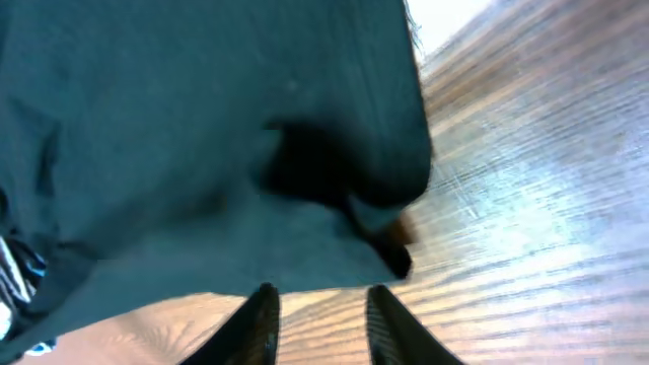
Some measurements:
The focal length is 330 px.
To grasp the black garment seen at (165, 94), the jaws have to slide left.
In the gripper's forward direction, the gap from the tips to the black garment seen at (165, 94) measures 87 mm.
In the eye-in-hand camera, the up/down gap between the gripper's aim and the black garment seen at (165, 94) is 44 mm up.
